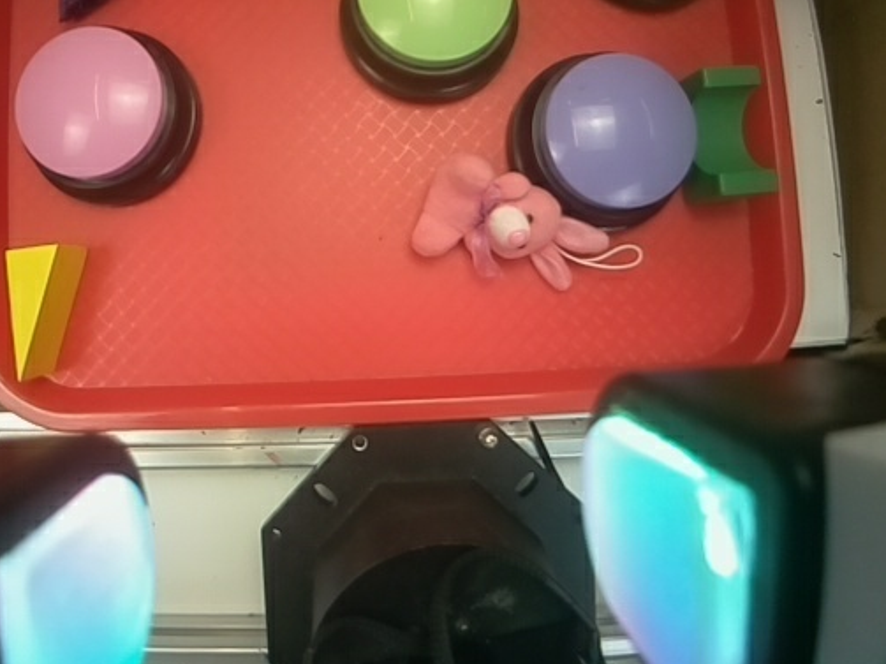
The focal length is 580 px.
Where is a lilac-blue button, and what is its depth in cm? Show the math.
Location: (612, 132)
Endpoints: (545, 74), (673, 192)
Size in the image = √((673 − 545)² + (192 − 74)²) = 174 px
True size ≈ 7.9 cm
Distance = focal length × true size ÷ size in the image = 580 × 7.9 ÷ 174 = 26.3 cm
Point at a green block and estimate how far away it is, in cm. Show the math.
Location: (726, 129)
Endpoints: (714, 67), (733, 196)
Size in the image = √((733 − 714)² + (196 − 67)²) = 130 px
True size ≈ 6.1 cm
Distance = focal length × true size ÷ size in the image = 580 × 6.1 ÷ 130 = 27.2 cm
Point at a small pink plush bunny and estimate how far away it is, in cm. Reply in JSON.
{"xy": [502, 222], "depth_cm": 25.4}
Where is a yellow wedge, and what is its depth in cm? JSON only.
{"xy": [44, 307], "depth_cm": 26.1}
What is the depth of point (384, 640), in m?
0.194
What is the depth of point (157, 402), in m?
0.273
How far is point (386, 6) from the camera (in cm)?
26.0
